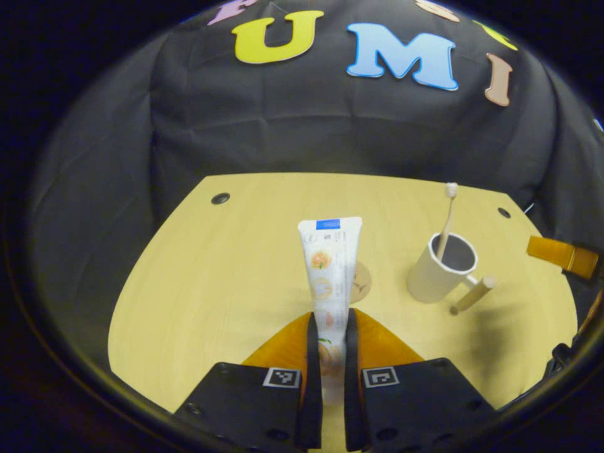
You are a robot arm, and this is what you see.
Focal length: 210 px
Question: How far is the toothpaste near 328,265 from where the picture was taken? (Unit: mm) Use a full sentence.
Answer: Relative to the camera, the toothpaste near 328,265 sits at a depth of 113 mm.

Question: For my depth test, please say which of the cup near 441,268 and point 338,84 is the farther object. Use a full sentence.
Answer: Of the cup near 441,268 and point 338,84, the one farther from the camera is point 338,84.

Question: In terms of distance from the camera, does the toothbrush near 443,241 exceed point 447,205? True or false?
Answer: false

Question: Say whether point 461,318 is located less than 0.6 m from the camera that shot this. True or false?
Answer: true

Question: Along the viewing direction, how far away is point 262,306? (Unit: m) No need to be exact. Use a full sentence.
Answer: The depth of point 262,306 is 0.30 m.

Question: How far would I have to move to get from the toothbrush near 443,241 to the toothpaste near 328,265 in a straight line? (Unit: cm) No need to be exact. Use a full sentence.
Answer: The toothpaste near 328,265 lies at a distance from the toothbrush near 443,241 of about 22 cm.

